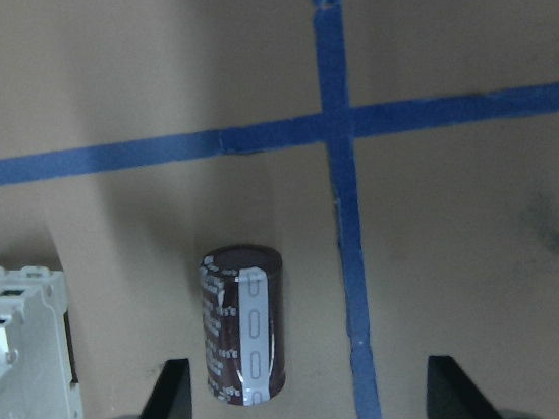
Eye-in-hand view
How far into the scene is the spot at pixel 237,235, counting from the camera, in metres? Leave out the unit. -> 0.183
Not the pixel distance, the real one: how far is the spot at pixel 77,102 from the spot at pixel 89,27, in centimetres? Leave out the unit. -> 2.6
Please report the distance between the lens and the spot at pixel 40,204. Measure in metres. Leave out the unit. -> 0.180
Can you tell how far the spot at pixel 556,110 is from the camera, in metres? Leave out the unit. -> 0.169
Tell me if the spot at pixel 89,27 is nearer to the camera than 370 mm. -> yes
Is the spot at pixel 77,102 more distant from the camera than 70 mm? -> yes
